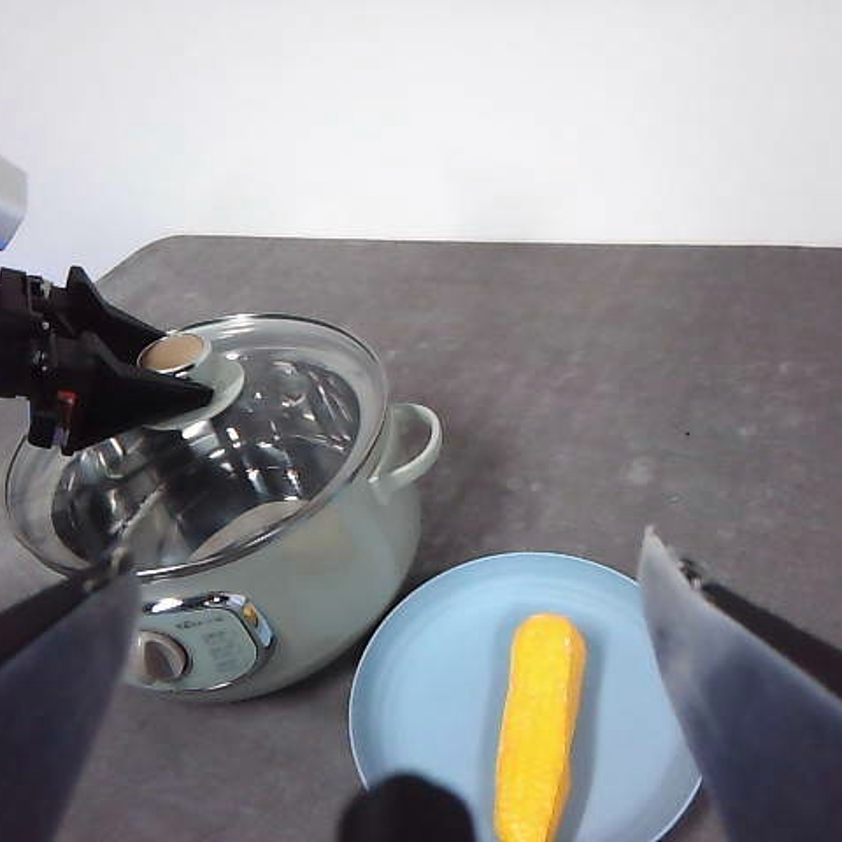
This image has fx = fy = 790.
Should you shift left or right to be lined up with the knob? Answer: Left.
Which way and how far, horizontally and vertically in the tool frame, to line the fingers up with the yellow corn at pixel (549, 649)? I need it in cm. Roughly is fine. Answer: Right: 9 cm, then down: 20 cm.
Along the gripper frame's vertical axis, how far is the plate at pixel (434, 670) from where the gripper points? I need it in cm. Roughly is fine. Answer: Down: 24 cm.
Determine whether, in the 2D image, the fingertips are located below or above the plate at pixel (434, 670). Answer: Above.
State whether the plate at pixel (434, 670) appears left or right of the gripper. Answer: Right.
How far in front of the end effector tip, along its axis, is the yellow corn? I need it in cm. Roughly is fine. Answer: 24 cm.
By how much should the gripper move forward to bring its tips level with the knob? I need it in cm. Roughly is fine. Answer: 23 cm.
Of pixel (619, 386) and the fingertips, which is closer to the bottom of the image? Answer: The fingertips.
